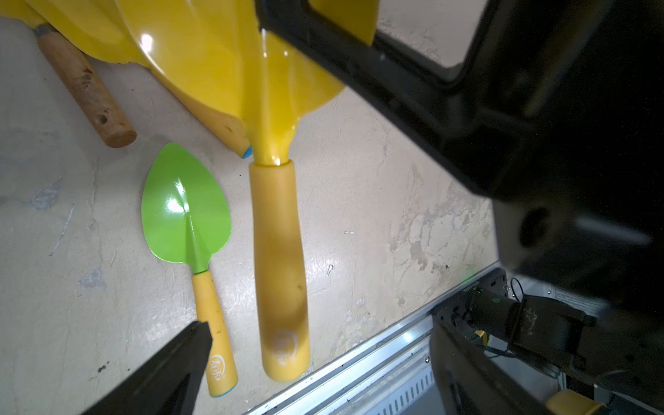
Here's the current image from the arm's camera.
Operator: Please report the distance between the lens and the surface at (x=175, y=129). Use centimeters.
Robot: 21.4cm
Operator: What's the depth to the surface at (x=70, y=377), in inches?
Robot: 7.3in
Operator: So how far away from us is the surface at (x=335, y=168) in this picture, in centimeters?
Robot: 28.7cm
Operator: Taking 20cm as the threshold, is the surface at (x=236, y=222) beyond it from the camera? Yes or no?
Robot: yes
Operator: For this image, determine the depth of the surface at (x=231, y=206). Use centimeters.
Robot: 23.7cm
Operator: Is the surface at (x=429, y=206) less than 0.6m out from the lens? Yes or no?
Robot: yes
